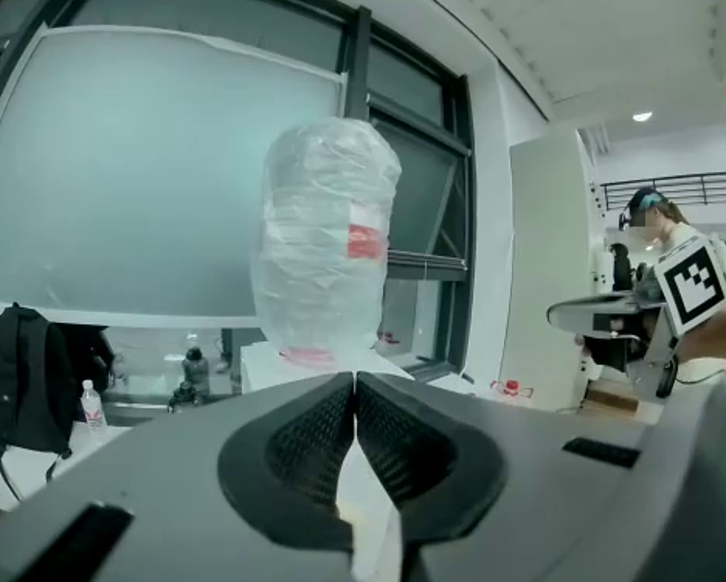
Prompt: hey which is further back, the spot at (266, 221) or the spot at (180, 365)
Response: the spot at (180, 365)

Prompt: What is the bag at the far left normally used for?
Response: Carrying belongings on your back

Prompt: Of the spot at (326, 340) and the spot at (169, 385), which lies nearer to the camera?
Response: The spot at (326, 340).

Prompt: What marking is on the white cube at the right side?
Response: A black-and-white square fiducial marker

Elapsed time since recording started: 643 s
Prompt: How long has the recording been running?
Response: It has been running for 643 s.

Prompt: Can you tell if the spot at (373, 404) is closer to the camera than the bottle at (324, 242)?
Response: yes

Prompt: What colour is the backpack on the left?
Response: The backpack is black.

